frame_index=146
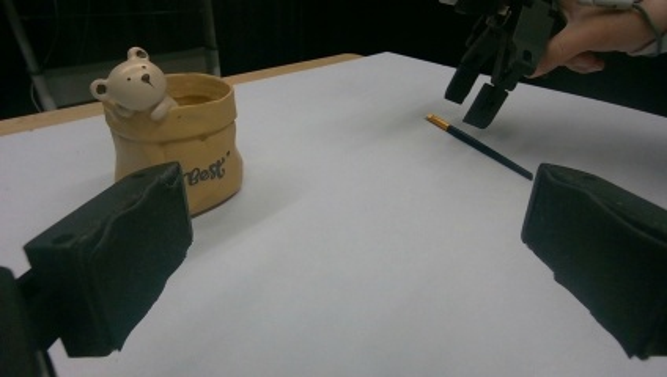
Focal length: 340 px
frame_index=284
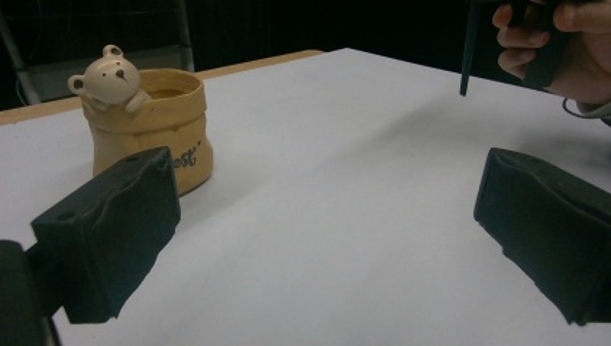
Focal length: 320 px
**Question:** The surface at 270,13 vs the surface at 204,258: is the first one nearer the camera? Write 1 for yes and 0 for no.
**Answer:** 0

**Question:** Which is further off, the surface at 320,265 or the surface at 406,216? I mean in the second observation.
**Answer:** The surface at 406,216.

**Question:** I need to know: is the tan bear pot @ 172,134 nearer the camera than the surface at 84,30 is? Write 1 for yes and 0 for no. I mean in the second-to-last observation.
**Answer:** 1

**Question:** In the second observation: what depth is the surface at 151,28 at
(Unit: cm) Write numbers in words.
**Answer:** One hundred sixty-eight centimetres.

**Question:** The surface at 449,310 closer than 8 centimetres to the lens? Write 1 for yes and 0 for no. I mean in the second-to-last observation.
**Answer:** 0

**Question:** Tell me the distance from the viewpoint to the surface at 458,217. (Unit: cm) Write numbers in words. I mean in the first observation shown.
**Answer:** Twenty-five centimetres.

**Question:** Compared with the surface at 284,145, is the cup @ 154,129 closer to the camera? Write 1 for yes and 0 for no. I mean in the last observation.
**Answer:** 1

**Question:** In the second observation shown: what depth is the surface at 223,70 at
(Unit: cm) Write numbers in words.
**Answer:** Fifty-nine centimetres.

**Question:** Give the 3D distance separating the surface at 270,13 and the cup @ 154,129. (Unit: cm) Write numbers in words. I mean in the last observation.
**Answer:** One hundred forty-five centimetres.

